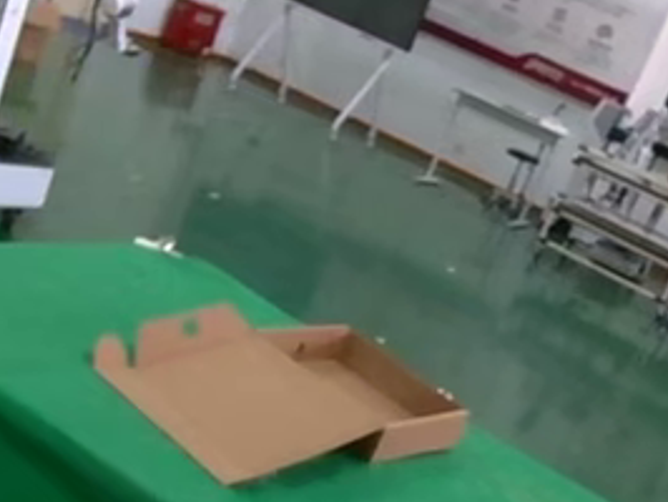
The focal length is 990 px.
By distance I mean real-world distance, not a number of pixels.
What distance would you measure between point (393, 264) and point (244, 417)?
448.1 centimetres

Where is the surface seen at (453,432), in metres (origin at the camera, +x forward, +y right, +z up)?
(1.260, 0.155, -0.236)

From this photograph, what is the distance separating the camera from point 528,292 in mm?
6132

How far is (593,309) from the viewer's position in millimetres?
6357

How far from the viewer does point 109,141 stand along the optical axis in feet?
18.535

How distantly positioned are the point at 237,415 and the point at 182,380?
0.285 ft

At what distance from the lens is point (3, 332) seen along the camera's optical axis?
1.144 m

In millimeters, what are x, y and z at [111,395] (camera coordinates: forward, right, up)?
(1095, -236, -157)

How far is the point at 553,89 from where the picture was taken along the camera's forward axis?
27.276 feet

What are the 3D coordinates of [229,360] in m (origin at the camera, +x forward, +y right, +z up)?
(1.212, -0.123, -0.133)

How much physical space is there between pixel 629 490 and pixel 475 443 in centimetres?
263.7

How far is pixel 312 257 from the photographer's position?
506.5 centimetres

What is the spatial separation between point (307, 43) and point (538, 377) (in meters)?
5.144

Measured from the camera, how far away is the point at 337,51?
352.45 inches

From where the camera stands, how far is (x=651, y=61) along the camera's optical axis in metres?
8.104

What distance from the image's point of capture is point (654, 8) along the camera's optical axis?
26.133 feet
